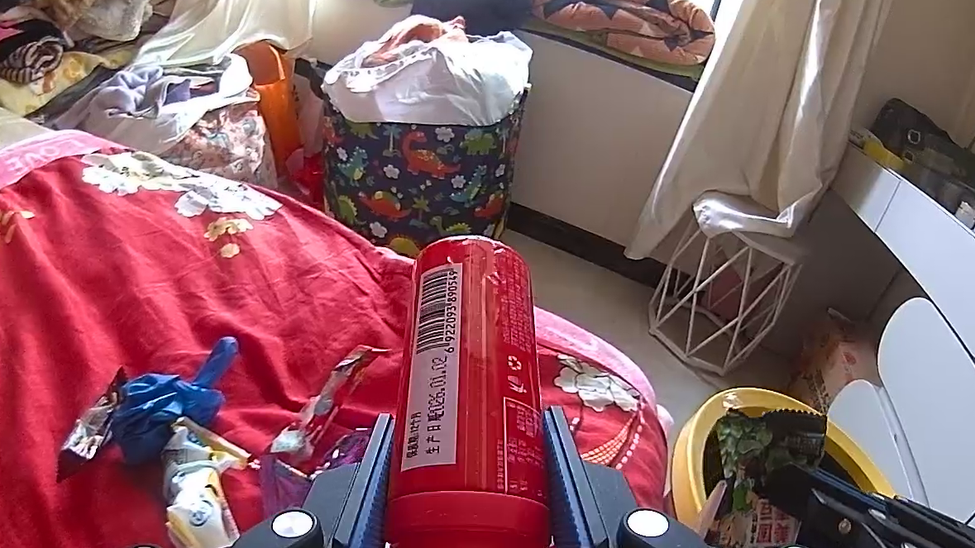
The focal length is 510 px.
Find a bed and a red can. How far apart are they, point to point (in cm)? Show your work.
Bed: pixel (51, 296), depth ≈ 28.6 cm
Red can: pixel (473, 395), depth ≈ 10.5 cm
Offset in the image plane ≈ 30.9 cm
Depth offset = 28.6 - 10.5 = 18.1 cm
Total distance = sqrt(offset in the image plane^2 + depth offset^2) = sqrt(30.9^2 + 18.1^2) = 35.8 cm
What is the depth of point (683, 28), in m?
1.192
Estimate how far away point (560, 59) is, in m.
1.339
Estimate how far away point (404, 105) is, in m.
1.067
